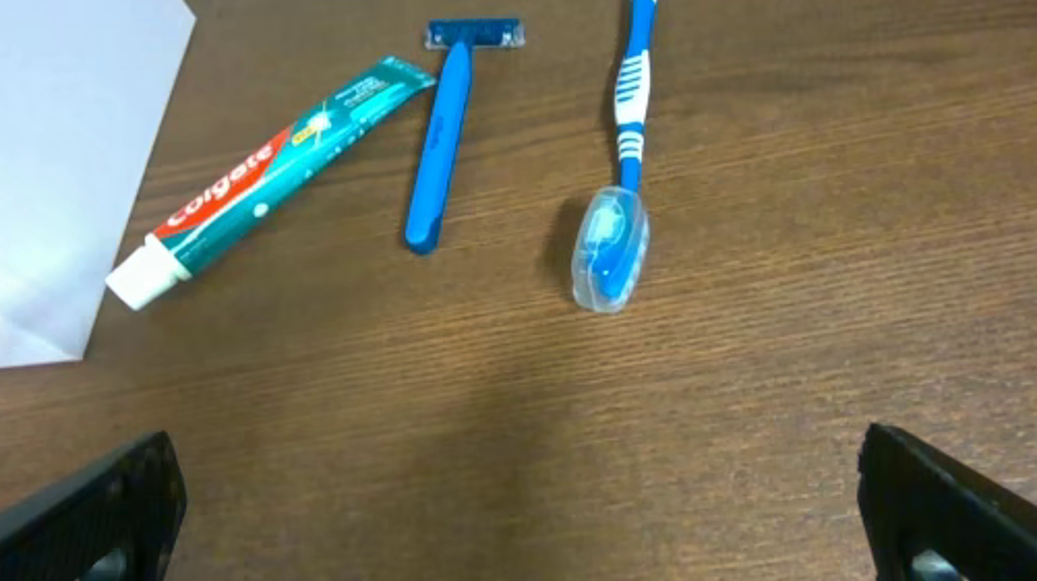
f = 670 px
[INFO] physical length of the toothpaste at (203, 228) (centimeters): 14.2
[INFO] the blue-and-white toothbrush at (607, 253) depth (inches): 8.1
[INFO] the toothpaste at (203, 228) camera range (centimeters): 24.3
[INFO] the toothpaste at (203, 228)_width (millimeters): 22
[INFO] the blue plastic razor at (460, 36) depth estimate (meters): 0.293
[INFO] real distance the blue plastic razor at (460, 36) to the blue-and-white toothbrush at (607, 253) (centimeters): 13.5
